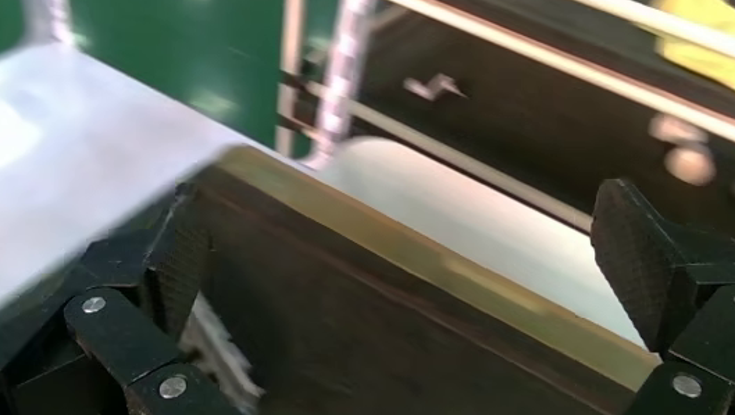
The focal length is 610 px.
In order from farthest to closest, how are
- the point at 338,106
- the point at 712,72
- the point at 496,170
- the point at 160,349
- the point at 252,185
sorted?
the point at 496,170 > the point at 712,72 > the point at 338,106 > the point at 252,185 > the point at 160,349

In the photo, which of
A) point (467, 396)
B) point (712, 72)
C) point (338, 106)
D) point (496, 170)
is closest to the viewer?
point (467, 396)

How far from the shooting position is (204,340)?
379mm

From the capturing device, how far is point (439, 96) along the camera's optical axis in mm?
1381

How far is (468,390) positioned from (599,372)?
0.308 ft

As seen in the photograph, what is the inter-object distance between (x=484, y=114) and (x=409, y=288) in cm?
98.6

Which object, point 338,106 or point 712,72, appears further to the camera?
point 712,72

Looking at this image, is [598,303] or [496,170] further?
[496,170]

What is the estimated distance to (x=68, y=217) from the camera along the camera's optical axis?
596mm

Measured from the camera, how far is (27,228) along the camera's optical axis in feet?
1.880

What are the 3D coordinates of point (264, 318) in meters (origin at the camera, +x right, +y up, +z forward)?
(-0.069, -0.074, 0.413)

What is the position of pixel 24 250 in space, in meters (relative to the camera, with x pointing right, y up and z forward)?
(-0.315, -0.039, 0.554)

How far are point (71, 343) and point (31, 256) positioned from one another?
1.692 feet

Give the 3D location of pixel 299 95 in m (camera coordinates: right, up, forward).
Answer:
(-0.147, 0.243, 1.289)

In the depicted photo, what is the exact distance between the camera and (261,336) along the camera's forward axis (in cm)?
40.4

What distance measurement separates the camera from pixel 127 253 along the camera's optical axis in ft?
0.402

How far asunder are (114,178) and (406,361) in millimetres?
407

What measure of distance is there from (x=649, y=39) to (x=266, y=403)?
0.834 meters

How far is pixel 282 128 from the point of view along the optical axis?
1348 mm

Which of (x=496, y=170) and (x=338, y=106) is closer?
(x=338, y=106)

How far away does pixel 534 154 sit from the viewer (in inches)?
50.49

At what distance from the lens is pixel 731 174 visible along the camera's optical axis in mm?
1343

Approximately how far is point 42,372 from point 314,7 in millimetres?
1249
